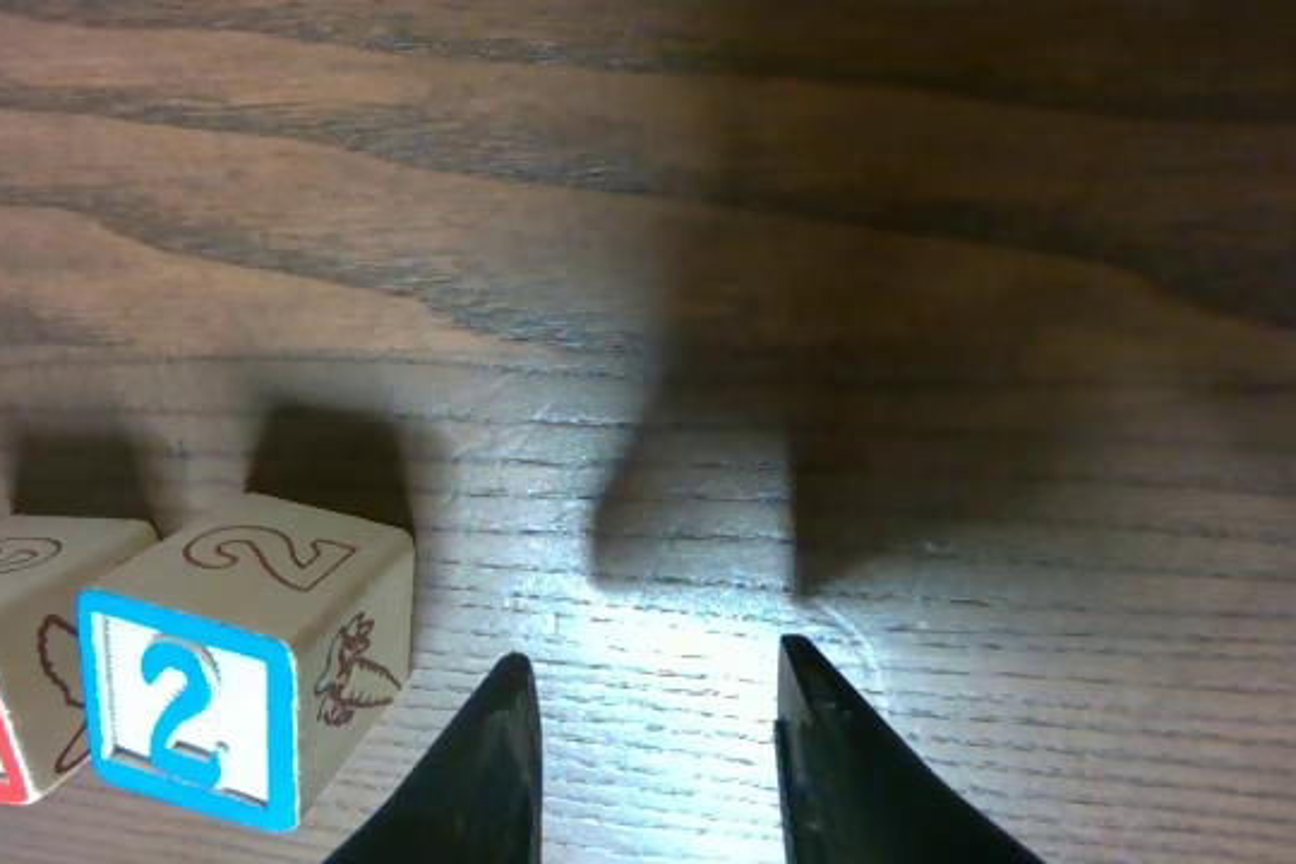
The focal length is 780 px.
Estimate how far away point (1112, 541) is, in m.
0.10
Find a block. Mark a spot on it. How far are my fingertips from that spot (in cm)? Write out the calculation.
Where the fingertips would meet: pixel (633, 714), depth ≈ 9.5 cm
Block: pixel (246, 625), depth ≈ 8.9 cm
Forward = object depth − fingertip depth = 8.9 − 9.5 = -0.6 cm
Right of the fingertips ≈ -4.5 cm
Down from the fingertips ≈ -1.2 cm
Distance = √(forward² + right² + down²) = √((-0.6)² + (-4.5)² + (-1.2)²) = 4.7 cm
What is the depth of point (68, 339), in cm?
11.8
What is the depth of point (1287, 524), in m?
0.09
